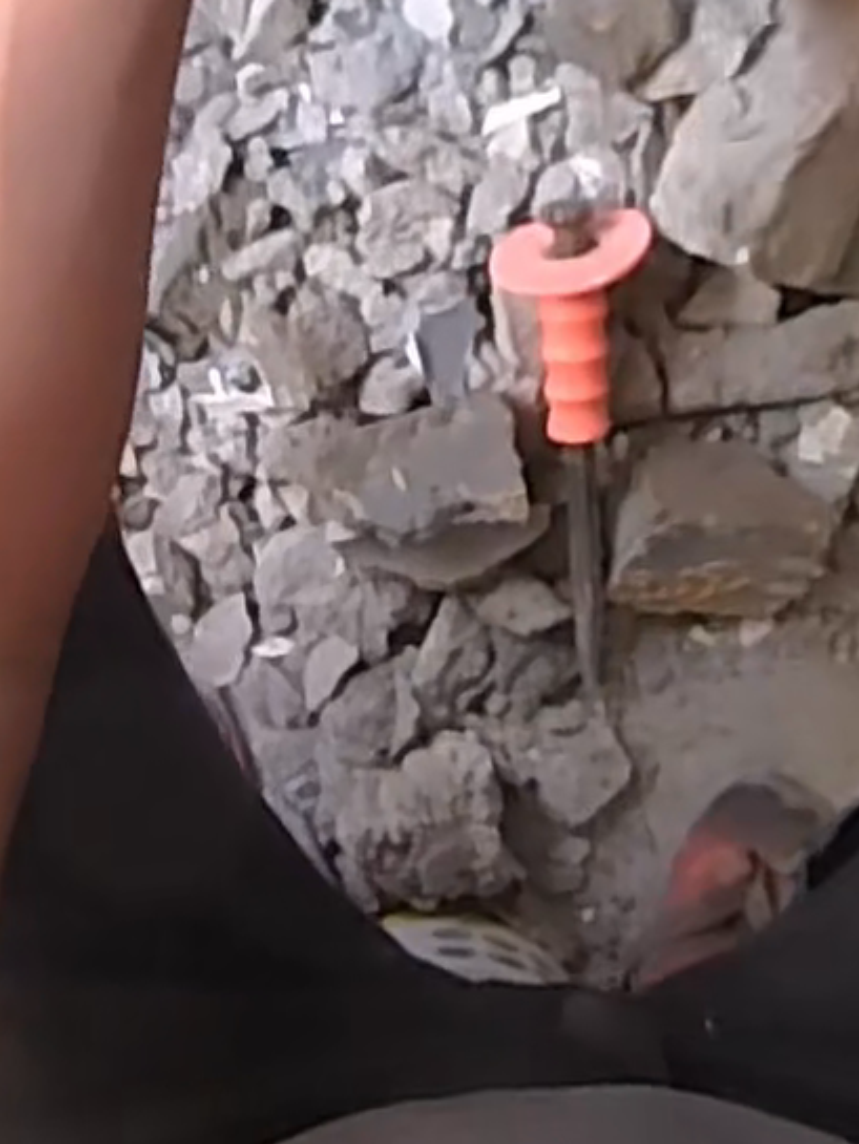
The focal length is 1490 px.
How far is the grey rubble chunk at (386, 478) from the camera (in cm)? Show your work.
Opposite edges: (258, 465), (523, 465)
Physical size ≈ 13.4 cm
Size in pixels = 523 − 258 = 265 px
Depth = focal length × physical size ÷ size in pixels = 1490 × 13.4 ÷ 265 = 75.3 cm
